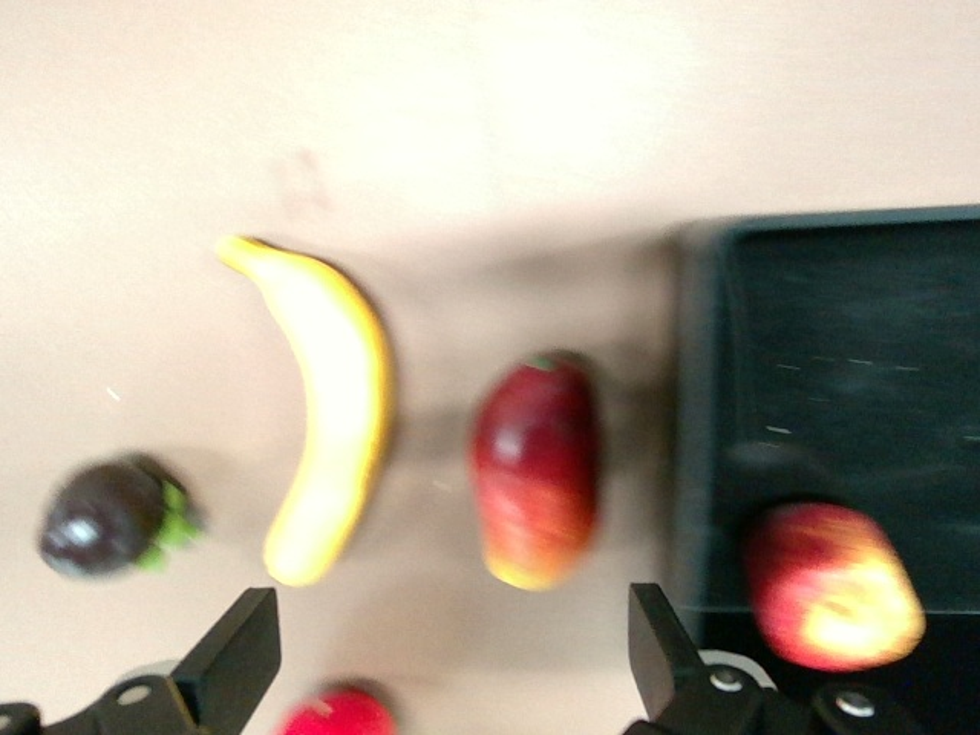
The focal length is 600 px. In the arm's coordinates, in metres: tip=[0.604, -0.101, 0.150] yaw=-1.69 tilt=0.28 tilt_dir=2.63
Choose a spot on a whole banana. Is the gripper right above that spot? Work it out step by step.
Whole banana: pixel (329, 408)
Going straight down, the gripper lands at: (495, 438)
Error right in the picture ≈ -0.086 m
Error up in the picture ≈ 0.000 m
Picture right, in the arm's axes = (cos(yaw), sin(yaw)) = (cos(-1.69), sin(-1.69)) = (-0.119, -0.993)
Picture up, in the arm's axes = (-sin(yaw), cos(yaw)) = (0.993, -0.119)
Move = error right * picture right + error up * picture up = -0.086 * (-0.119, -0.993) + 0.000 * (0.993, -0.119) = (0.010, 0.085) m
New position = tip + move = (0.604, -0.101) + (0.010, 0.085) = (0.614, -0.016) m
Length of the move = sqrt(0.010^2 + 0.085^2) = 0.086 m
Lined up (within 0.02 m)? 0.086 >= 0.02, so no
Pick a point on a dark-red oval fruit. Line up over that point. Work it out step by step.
Dark-red oval fruit: pixel (535, 467)
Going straight down, the gripper lands at: (495, 438)
Error right in the picture ≈ 0.017 m
Error up in the picture ≈ -0.013 m
Picture right, in the arm's axes = (cos(yaw), sin(yaw)) = (cos(-1.69), sin(-1.69)) = (-0.119, -0.993)
Picture up, in the arm's axes = (-sin(yaw), cos(yaw)) = (0.993, -0.119)
Move = error right * picture right + error up * picture up = 0.017 * (-0.119, -0.993) + (-0.013) * (0.993, -0.119) = (-0.015, -0.015) m
New position = tip + move = (0.604, -0.101) + (-0.015, -0.015) = (0.589, -0.116) m
Length of the move = sqrt((-0.015)^2 + (-0.015)^2) = 0.021 m
Lined up to begin with (within 0.02 m)? 0.021 >= 0.02, so no
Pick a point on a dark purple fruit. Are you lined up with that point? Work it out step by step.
Dark purple fruit: pixel (109, 522)
Going straight down, the gripper lands at: (495, 438)
Error right in the picture ≈ -0.202 m
Error up in the picture ≈ -0.057 m
Picture right, in the arm's axes = (cos(yaw), sin(yaw)) = (cos(-1.69), sin(-1.69)) = (-0.119, -0.993)
Picture up, in the arm's axes = (-sin(yaw), cos(yaw)) = (0.993, -0.119)
Move = error right * picture right + error up * picture up = -0.202 * (-0.119, -0.993) + (-0.057) * (0.993, -0.119) = (-0.033, 0.207) m
New position = tip + move = (0.604, -0.101) + (-0.033, 0.207) = (0.571, 0.106) m
Length of the move = sqrt((-0.033)^2 + 0.207^2) = 0.210 m
Lined up (within 0.02 m)? 0.210 >= 0.02, so no
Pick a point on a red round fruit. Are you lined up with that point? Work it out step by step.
Red round fruit: pixel (339, 712)
Going straight down, the gripper lands at: (495, 438)
Error right in the picture ≈ -0.100 m
Error up in the picture ≈ -0.194 m
Picture right, in the arm's axes = (cos(yaw), sin(yaw)) = (cos(-1.69), sin(-1.69)) = (-0.119, -0.993)
Picture up, in the arm's axes = (-sin(yaw), cos(yaw)) = (0.993, -0.119)
Move = error right * picture right + error up * picture up = -0.100 * (-0.119, -0.993) + (-0.194) * (0.993, -0.119) = (-0.181, 0.122) m
New position = tip + move = (0.604, -0.101) + (-0.181, 0.122) = (0.423, 0.021) m
Length of the move = sqrt((-0.181)^2 + 0.122^2) = 0.218 m
Lined up (within 0.02 m)? 0.218 >= 0.02, so no
